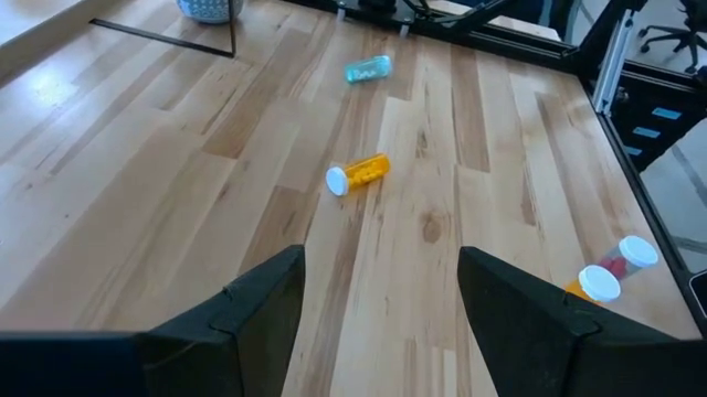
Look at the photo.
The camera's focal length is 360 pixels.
Prompt: The light blue bottle @ <369, 70>: does the gripper go up or down in its camera picture to point straight at it? Use a full sentence.
Response: In the wrist camera image, pointing straight at the light blue bottle @ <369, 70> requires the gripper to move up.

Prompt: What's the along-axis gap between the gripper tips and the light blue bottle @ <369, 70>? Answer in millimeters. Use a full sentence.
Response: Looking down the gripper's axis, the fingertips are behind the light blue bottle @ <369, 70> by 413 mm.

Prompt: how far sideways is the white cap @ <636, 249> from the tool tip
Answer in millimeters. Use a full sentence.
Response: To be in line with the white cap @ <636, 249>, the fingertips should slide 215 mm right.

Prompt: Forward gap along the gripper's axis between gripper tips and the white cap @ <636, 249>? Answer in millimeters. Use a full sentence.
Response: In the gripper's forward direction, the gap from the tips to the white cap @ <636, 249> measures 158 mm.

Prompt: distance from camera to the orange bottle @ <367, 170>? Answer in millimeters. Use a full sentence.
Response: The estimated depth of the orange bottle @ <367, 170> from the camera is 354 mm.

